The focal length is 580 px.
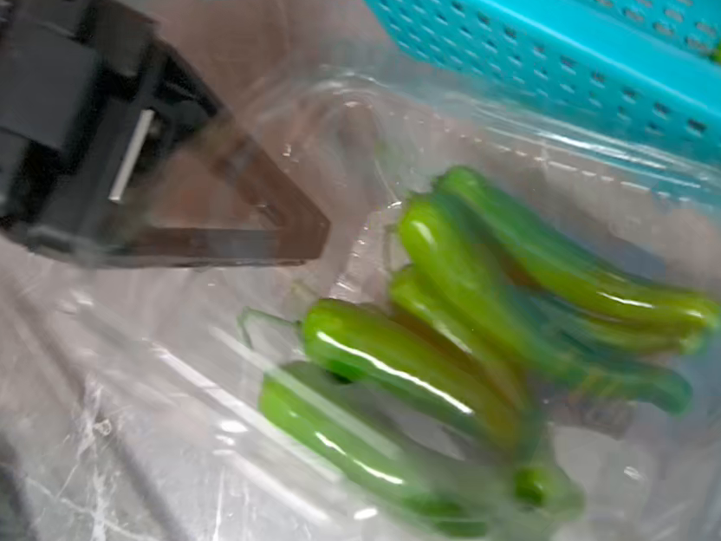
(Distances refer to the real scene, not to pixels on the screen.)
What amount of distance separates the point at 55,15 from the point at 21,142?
0.03m

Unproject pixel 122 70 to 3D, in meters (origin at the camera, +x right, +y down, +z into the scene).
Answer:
(-0.068, -0.054, 0.177)

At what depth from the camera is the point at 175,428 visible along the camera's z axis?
9.82 inches

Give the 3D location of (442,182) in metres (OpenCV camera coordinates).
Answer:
(0.027, -0.026, 0.183)

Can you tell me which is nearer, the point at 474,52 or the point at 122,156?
the point at 122,156

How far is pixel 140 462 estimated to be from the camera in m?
0.25

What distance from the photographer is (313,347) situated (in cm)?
17.5

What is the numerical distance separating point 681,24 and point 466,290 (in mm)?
179

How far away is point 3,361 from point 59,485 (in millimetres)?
63

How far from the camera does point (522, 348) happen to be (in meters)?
0.16

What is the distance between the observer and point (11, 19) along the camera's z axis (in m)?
0.16

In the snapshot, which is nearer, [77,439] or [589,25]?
[589,25]

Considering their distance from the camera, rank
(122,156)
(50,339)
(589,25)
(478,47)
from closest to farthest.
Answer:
(589,25) < (122,156) < (478,47) < (50,339)

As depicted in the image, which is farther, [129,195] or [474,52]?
[474,52]

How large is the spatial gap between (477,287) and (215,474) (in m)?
0.14

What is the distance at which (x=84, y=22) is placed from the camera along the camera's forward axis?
0.556ft

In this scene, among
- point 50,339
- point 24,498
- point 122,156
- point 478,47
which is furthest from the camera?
point 50,339

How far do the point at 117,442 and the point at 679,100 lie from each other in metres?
0.24

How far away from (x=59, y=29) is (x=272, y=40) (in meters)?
0.15

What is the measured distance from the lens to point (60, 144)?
6.27 inches

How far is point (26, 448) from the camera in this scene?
26.2 centimetres

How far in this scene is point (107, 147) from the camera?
0.18m

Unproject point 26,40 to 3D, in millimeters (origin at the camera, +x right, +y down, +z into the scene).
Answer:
(-84, -55, 159)
